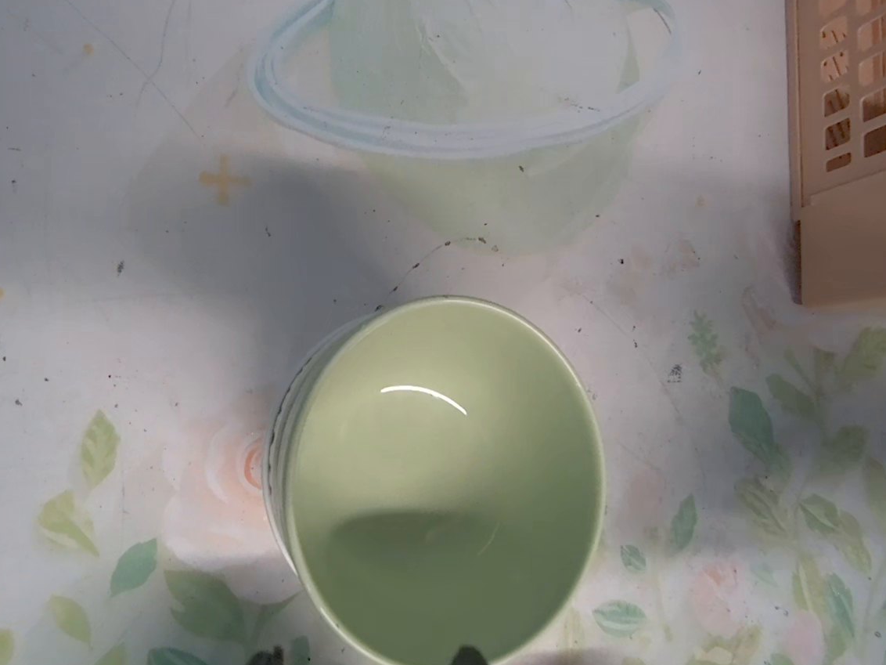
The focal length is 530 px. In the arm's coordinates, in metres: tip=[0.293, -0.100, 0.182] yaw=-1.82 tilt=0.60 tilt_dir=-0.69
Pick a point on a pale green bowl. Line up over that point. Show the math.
Pale green bowl: pixel (437, 484)
Going straight down, the gripper lands at: (269, 491)
Offset right in the image ≈ 0.082 m
Offset up in the image ≈ 0.001 m
Image right, in the arm's axes = (cos(yaw), sin(yaw)) = (cos(-1.82), sin(-1.82)) = (-0.247, -0.969)
Image up, in the arm's axes = (-sin(yaw), cos(yaw)) = (0.969, -0.247)
Move = offset right · image right + offset up · image up = 0.082 · (-0.247, -0.969) + 0.001 · (0.969, -0.247) = (-0.019, -0.080) m
Target = tip + move = (0.293, -0.100) + (-0.019, -0.080) = (0.274, -0.180) m
Length of the move = √((-0.019)² + (-0.080)²) = 0.082 m
Lined up to begin with (within 0.02 m)? 0.082 ≥ 0.02, so no
